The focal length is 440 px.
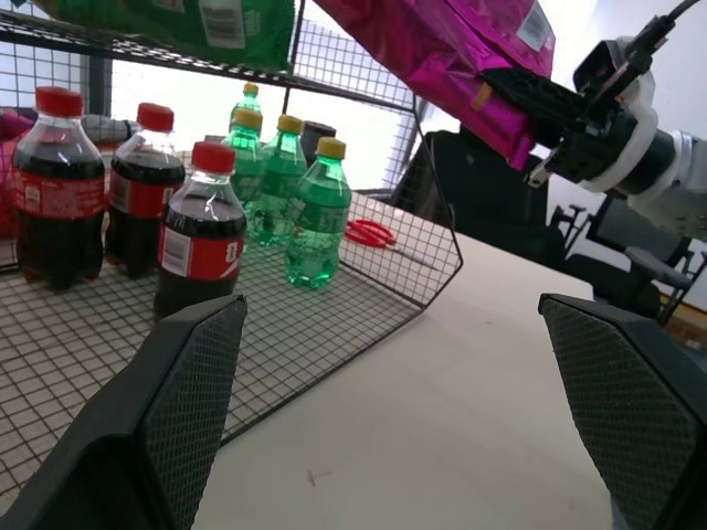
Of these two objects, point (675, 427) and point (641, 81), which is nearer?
point (675, 427)

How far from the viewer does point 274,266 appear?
1.666ft

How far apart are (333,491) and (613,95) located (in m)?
0.319

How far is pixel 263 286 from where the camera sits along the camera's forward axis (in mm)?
460

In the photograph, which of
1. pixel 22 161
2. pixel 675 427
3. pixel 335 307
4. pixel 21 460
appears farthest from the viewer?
pixel 335 307

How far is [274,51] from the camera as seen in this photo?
285 mm

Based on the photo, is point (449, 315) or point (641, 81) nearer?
point (641, 81)

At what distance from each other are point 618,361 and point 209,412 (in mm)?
73

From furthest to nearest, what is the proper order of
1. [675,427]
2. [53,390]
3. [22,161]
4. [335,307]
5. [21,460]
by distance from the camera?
1. [335,307]
2. [22,161]
3. [53,390]
4. [21,460]
5. [675,427]

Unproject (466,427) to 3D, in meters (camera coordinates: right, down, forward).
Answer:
(0.090, 0.129, 0.341)

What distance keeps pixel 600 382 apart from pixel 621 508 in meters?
0.021

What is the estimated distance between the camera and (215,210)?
304 mm

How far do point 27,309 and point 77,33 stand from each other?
0.686 feet

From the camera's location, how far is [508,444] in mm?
334

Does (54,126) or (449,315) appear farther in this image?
(449,315)

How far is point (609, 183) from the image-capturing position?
311mm

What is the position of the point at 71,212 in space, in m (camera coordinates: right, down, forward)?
(-0.213, -0.040, 0.327)

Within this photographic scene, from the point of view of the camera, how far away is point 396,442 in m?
0.306

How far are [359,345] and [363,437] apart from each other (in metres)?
0.114

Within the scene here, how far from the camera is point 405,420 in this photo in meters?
0.330

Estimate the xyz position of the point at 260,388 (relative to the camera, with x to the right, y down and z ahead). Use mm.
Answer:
(-68, 91, 320)

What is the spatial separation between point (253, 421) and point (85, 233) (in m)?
0.203

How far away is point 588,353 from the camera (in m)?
0.083
